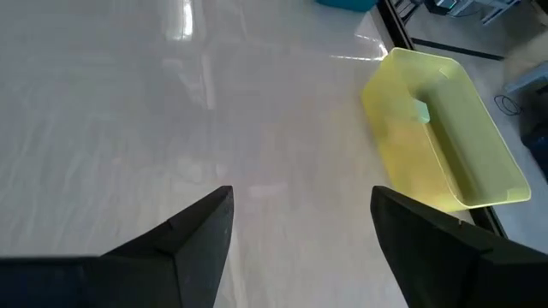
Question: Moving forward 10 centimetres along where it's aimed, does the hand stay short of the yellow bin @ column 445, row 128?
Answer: Yes

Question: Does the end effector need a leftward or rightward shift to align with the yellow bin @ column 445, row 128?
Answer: Right

